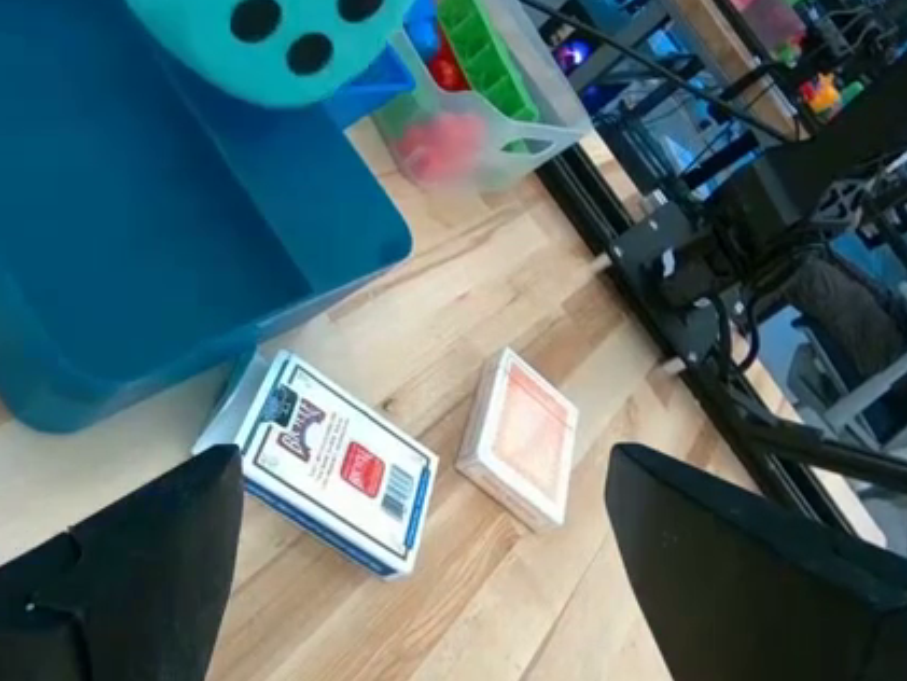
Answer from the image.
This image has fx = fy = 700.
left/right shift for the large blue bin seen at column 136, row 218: Left: 0.12 m
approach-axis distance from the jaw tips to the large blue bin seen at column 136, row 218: 0.23 m
